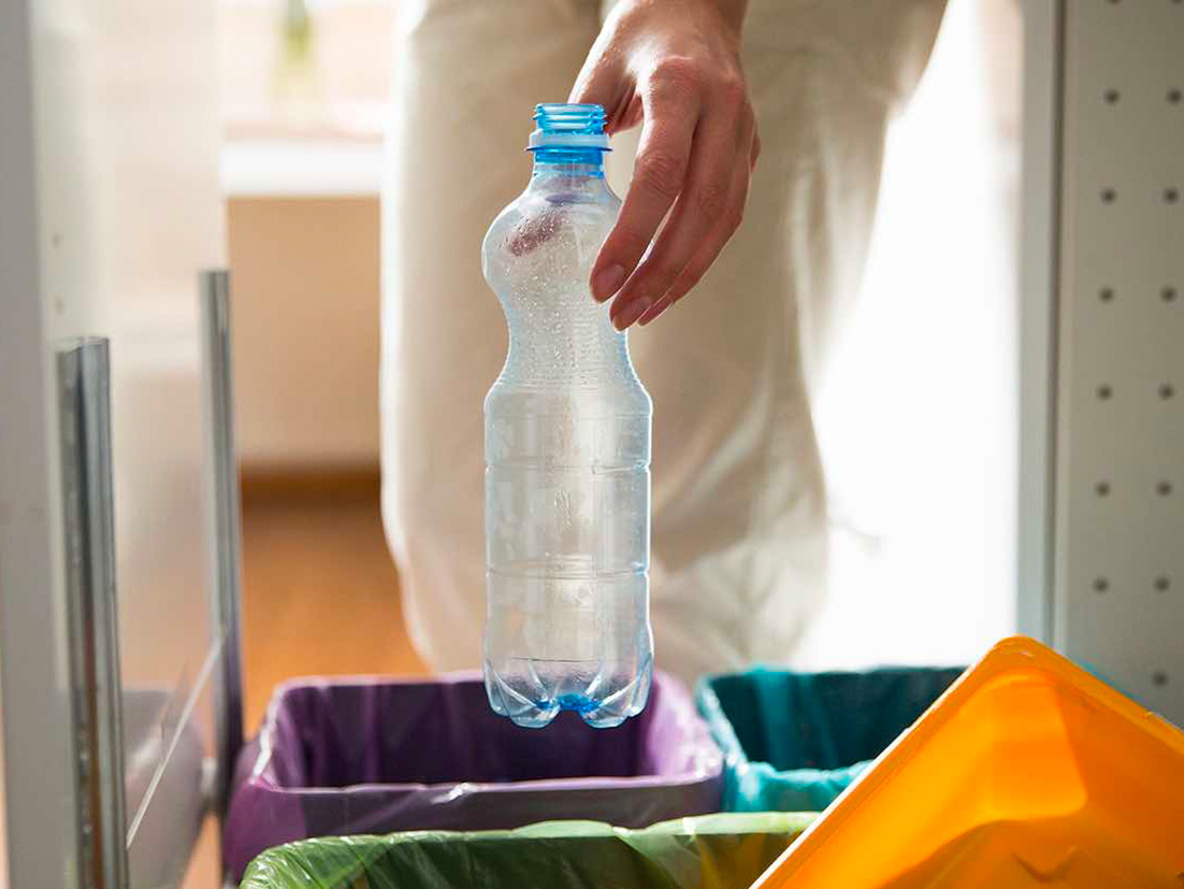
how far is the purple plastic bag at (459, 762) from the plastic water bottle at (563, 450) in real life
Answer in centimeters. About 20.5 centimeters apart.
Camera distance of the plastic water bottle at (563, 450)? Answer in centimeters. Estimated at 89.7 centimeters.
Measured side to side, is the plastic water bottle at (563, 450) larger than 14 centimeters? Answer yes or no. No
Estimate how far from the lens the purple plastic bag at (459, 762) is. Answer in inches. It's 41.2 inches away.
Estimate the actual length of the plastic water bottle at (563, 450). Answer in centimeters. Around 22.5 centimeters, longest side.
